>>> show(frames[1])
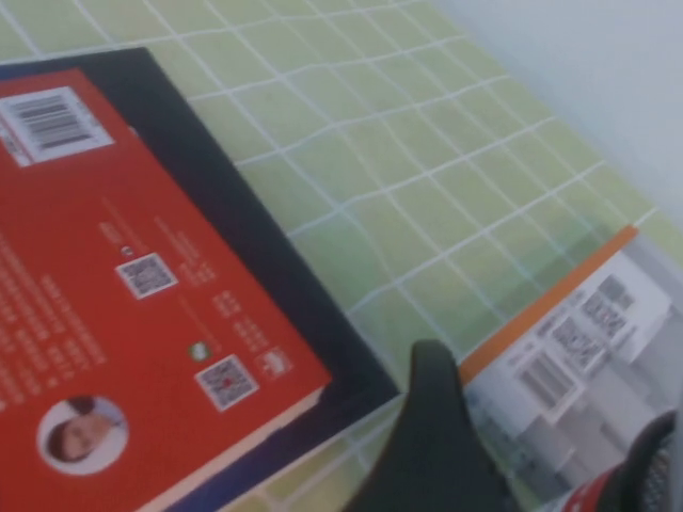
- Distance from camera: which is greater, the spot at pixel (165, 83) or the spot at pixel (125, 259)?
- The spot at pixel (165, 83)
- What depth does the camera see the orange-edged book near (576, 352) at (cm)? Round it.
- 30 cm
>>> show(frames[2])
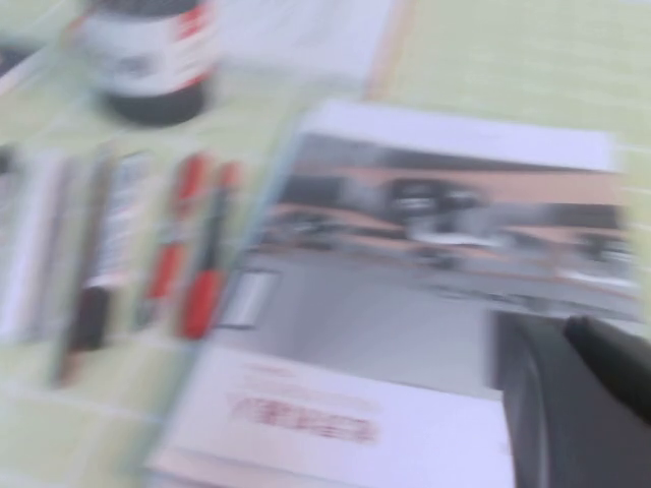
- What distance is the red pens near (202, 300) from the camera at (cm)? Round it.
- 32 cm
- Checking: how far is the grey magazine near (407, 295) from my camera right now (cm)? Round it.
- 33 cm
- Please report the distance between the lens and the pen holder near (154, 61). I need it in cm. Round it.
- 41 cm
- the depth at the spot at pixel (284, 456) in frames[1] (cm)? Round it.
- 22 cm
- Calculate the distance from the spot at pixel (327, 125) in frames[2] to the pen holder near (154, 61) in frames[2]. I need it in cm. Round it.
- 12 cm
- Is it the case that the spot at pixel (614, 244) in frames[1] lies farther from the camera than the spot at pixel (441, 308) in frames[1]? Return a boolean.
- True
